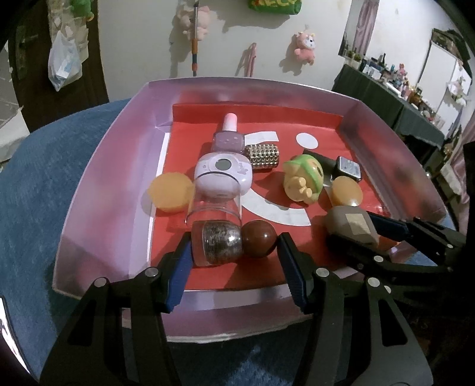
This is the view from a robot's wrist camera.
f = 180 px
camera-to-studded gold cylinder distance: 0.172 m
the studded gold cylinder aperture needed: 0.032 m
